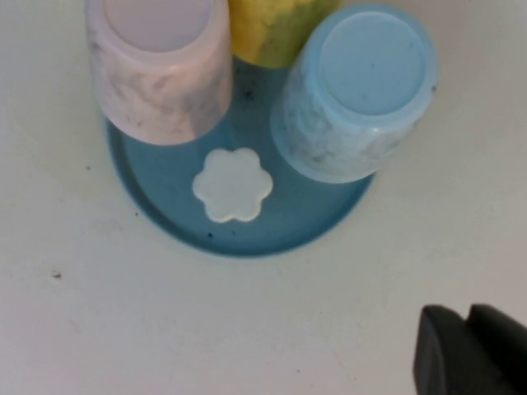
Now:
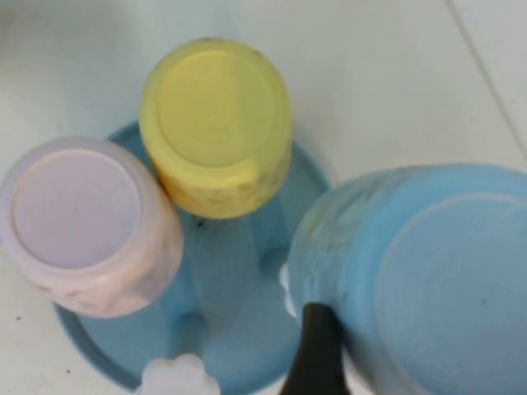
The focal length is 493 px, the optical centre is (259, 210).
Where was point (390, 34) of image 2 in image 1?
out of view
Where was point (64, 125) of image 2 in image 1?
out of view
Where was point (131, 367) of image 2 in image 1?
[187, 215]
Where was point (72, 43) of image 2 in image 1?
out of view
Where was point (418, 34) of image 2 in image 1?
out of view
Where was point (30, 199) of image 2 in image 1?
out of view
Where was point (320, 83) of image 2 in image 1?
out of view
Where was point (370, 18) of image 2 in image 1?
out of view
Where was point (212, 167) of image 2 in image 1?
out of view
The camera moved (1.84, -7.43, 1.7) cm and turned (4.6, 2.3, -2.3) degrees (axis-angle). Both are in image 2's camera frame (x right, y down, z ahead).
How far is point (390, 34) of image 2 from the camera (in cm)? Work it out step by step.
In image 1: out of view, so can't triangulate
Depth ≈ 36.4 cm
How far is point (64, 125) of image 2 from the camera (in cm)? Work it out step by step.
In image 1: out of view, so can't triangulate
Depth ≈ 33.1 cm
